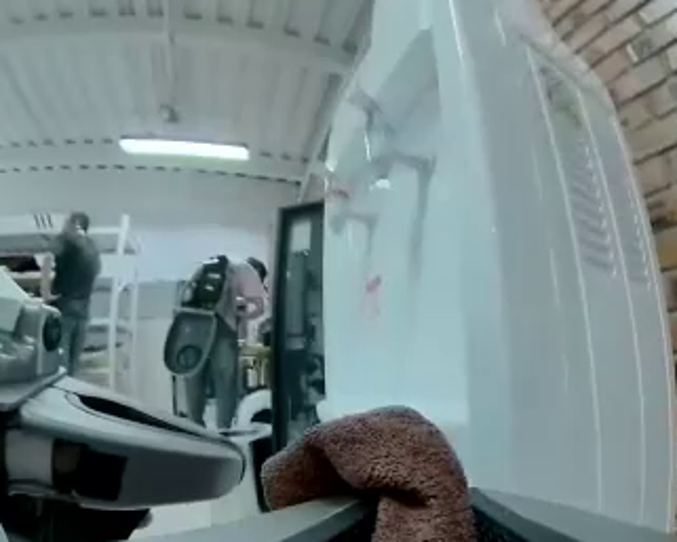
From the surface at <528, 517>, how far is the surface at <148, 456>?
~138 mm
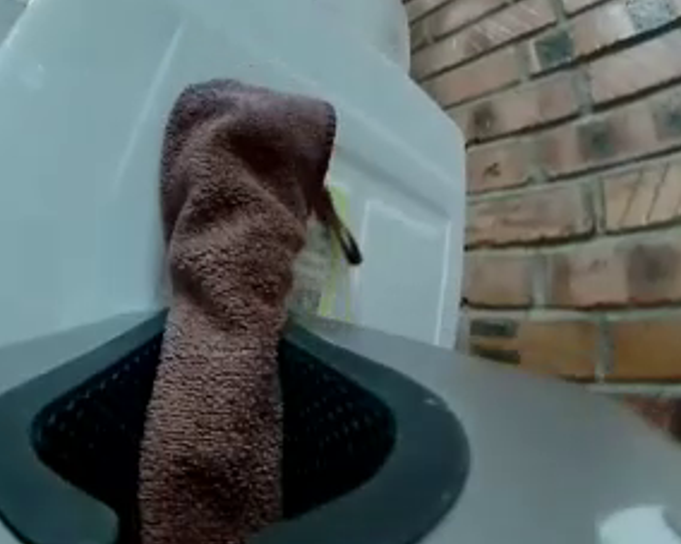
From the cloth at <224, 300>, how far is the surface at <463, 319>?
~341 mm
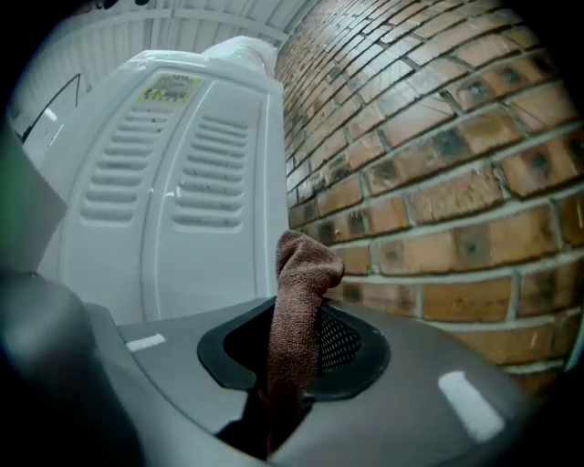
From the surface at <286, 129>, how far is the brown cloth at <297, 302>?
~560 mm
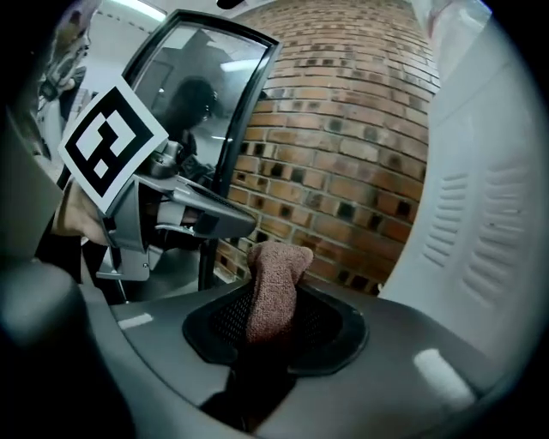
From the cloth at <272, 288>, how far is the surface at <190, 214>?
~81 mm
